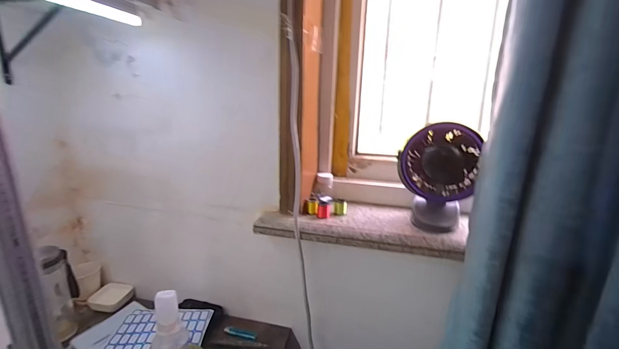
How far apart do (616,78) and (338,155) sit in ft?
1.637

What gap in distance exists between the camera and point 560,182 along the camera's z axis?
400mm

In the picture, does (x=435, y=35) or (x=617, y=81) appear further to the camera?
(x=435, y=35)

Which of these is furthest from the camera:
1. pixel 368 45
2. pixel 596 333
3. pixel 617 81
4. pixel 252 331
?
pixel 368 45

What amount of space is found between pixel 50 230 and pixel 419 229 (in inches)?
33.98

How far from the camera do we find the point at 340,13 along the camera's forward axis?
0.671 metres

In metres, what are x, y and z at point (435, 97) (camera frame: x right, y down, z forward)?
(0.327, -0.200, 0.792)

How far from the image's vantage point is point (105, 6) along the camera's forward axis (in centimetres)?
49.6

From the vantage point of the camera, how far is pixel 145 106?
72.2 centimetres

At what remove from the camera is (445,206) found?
616mm

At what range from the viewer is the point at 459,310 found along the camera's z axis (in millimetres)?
504

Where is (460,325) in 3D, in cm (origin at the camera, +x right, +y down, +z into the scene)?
(24.7, 24.5, 49.7)

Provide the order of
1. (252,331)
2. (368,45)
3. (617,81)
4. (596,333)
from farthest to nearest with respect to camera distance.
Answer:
(368,45) > (252,331) > (596,333) > (617,81)

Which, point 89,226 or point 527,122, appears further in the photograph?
point 89,226

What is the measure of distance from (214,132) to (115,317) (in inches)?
19.56

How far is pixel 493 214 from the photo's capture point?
432 mm

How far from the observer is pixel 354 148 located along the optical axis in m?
0.773

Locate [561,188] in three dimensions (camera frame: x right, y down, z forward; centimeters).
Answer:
(33.1, 1.9, 40.0)

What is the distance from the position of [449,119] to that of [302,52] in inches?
17.78

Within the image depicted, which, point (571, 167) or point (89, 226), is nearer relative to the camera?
point (571, 167)

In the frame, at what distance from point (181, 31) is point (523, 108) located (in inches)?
25.25

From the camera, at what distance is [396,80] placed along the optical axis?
0.804 m

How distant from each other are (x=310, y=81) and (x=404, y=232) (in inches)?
13.58
